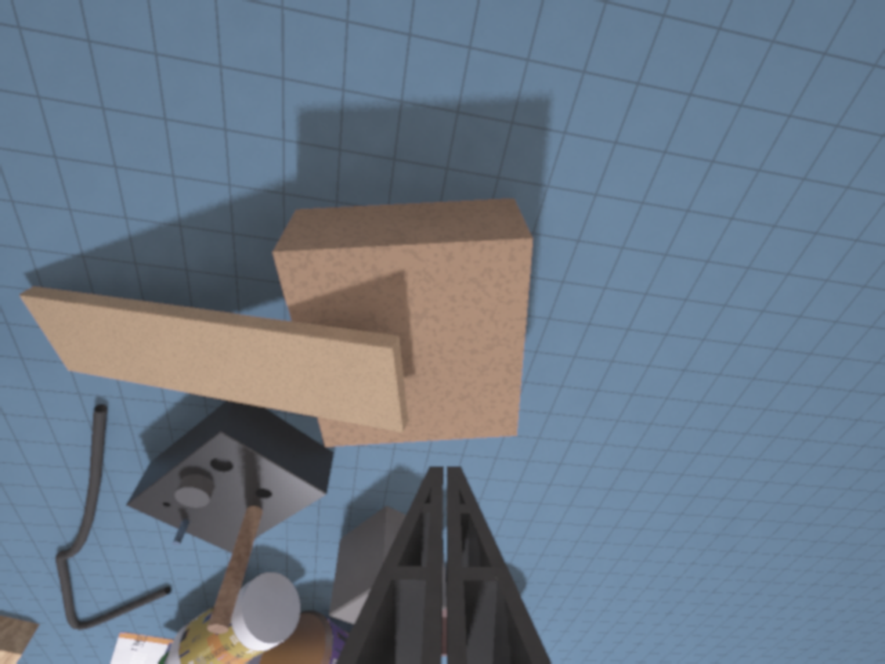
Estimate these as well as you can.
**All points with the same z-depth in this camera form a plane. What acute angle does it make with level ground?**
36°.

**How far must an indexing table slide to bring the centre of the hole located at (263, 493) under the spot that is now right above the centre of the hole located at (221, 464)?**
0.032 m.

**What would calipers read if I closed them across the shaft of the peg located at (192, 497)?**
0.018 m.

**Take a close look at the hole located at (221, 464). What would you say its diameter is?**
0.013 m.

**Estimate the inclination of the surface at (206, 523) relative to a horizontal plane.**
0°.

